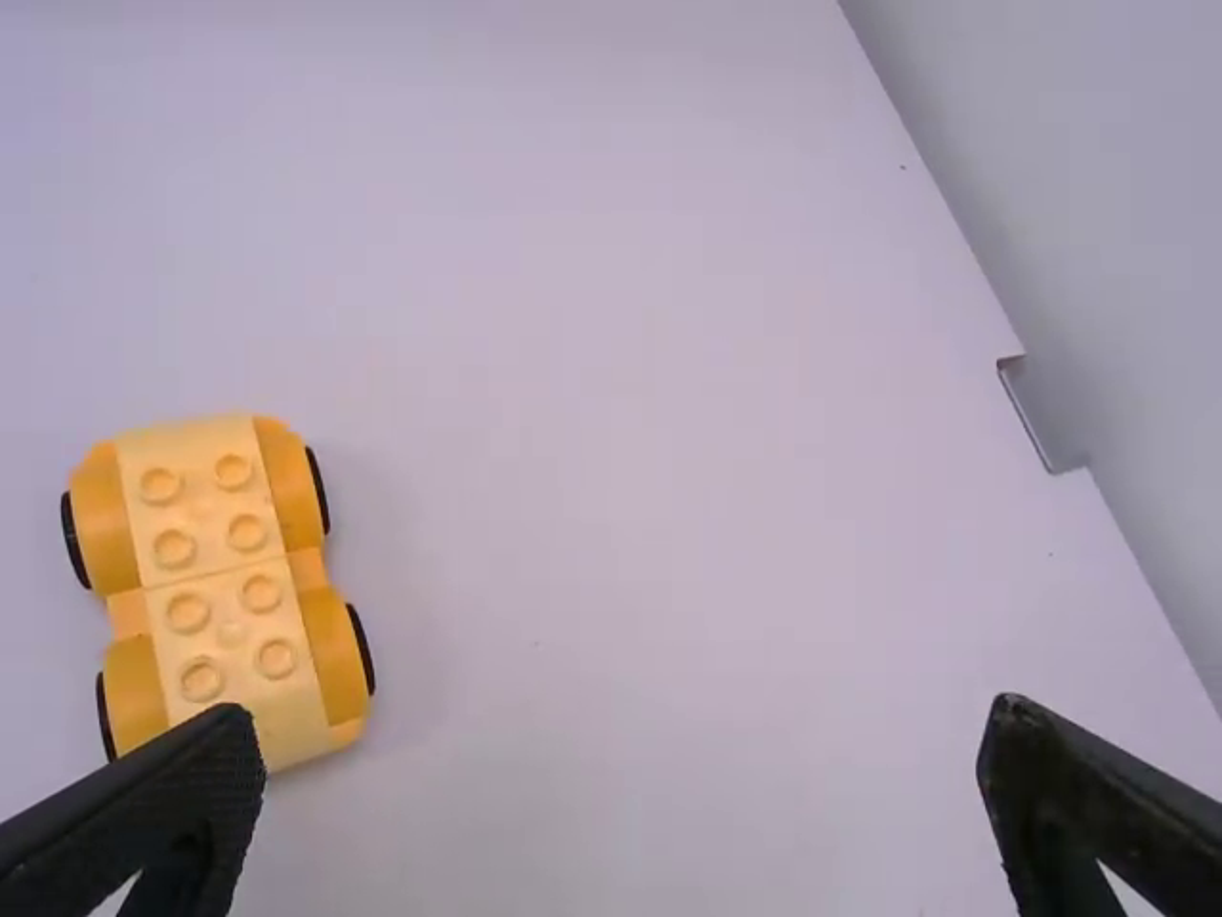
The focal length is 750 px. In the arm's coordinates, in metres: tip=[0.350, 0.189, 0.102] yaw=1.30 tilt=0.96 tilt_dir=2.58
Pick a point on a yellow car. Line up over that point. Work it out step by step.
Yellow car: pixel (197, 520)
Going straight down, the gripper lands at: (434, 789)
Error right in the picture ≈ -0.069 m
Error up in the picture ≈ 0.057 m
Picture right, in the arm's axes = (cos(yaw), sin(yaw)) = (cos(1.30), sin(1.30)) = (0.267, 0.964)
Picture up, in the arm's axes = (-sin(yaw), cos(yaw)) = (-0.964, 0.267)
Move = error right × picture right + error up × picture up = -0.069 × (0.267, 0.964) + 0.057 × (-0.964, 0.267) = (-0.073, -0.051) m
Goal = tip + move = (0.350, 0.189) + (-0.073, -0.051) = (0.277, 0.138) m
Distance to move = √((-0.073)² + (-0.051)²) = 0.089 m
Lined up already (within 0.02 m)? 0.089 ≥ 0.02, so no
